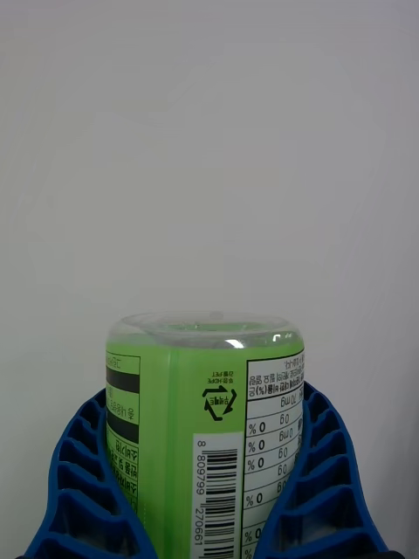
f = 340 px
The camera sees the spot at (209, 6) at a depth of 25.9 centimetres.
